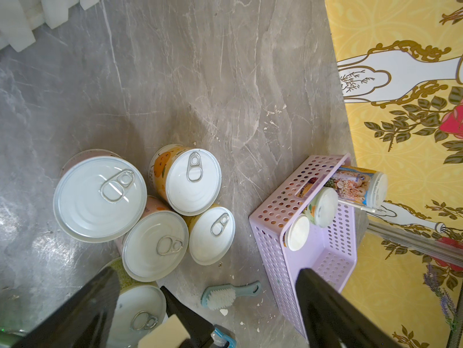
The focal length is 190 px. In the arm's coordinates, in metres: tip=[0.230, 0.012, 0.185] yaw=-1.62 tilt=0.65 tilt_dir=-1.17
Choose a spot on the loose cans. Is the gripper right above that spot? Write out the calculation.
Loose cans: pixel (155, 245)
Where the gripper would land: (136, 202)
Offset right in the image ≈ 0.016 m
Offset up in the image ≈ -0.049 m
Image right, in the arm's axes = (cos(yaw), sin(yaw)) = (cos(-1.62), sin(-1.62)) = (-0.049, -0.999)
Image up, in the arm's axes = (-sin(yaw), cos(yaw)) = (0.999, -0.049)
Move = offset right * image right + offset up * image up = 0.016 * (-0.049, -0.999) + (-0.049) * (0.999, -0.049) = (-0.050, -0.014) m
Goal = tip + move = (0.230, 0.012) + (-0.050, -0.014) = (0.180, -0.002) m
Length of the move = sqrt((-0.050)^2 + (-0.014)^2) = 0.052 m
Lined up (within 0.02 m)? 0.052 >= 0.02, so no
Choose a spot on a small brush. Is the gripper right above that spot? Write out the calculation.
Small brush: pixel (226, 295)
Where the gripper would land: (136, 202)
Offset right in the image ≈ 0.161 m
Offset up in the image ≈ -0.219 m
Image right, in the arm's axes = (cos(yaw), sin(yaw)) = (cos(-1.62), sin(-1.62)) = (-0.049, -0.999)
Image up, in the arm's axes = (-sin(yaw), cos(yaw)) = (0.999, -0.049)
Move = offset right * image right + offset up * image up = 0.161 * (-0.049, -0.999) + (-0.219) * (0.999, -0.049) = (-0.227, -0.150) m
Goal = tip + move = (0.230, 0.012) + (-0.227, -0.150) = (0.003, -0.138) m
Length of the move = sqrt((-0.227)^2 + (-0.150)^2) = 0.272 m
Lined up (within 0.02 m)? 0.272 >= 0.02, so no
